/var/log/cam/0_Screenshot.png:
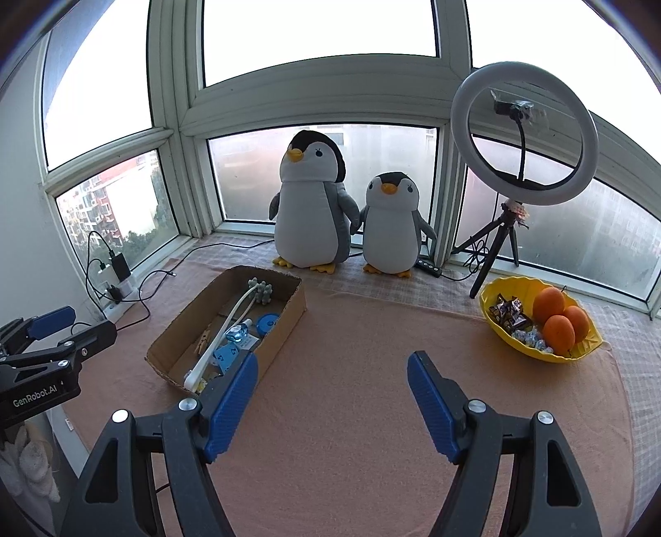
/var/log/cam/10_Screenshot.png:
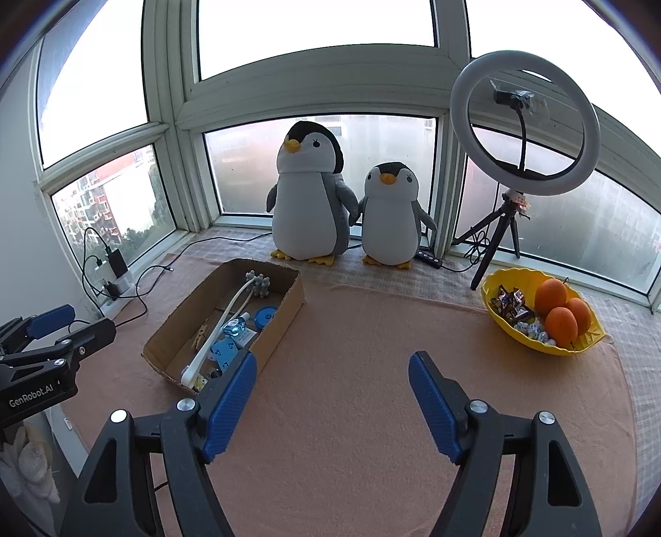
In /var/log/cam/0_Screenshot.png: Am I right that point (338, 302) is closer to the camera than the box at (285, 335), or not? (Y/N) N
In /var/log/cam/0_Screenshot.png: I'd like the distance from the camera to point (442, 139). approximately 41.2 cm
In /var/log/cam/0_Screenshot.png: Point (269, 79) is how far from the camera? approximately 41.2 cm
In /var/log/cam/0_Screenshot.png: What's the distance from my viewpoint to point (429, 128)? approximately 42.6 cm
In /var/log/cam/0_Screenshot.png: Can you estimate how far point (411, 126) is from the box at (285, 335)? approximately 47.7 cm
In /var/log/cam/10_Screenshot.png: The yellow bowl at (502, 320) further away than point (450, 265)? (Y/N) N
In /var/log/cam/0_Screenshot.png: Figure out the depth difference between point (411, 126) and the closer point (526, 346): approximately 13.6 cm
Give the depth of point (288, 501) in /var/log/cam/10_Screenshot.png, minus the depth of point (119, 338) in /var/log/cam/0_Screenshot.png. -20.2 cm
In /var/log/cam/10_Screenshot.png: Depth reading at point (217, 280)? approximately 45.4 cm
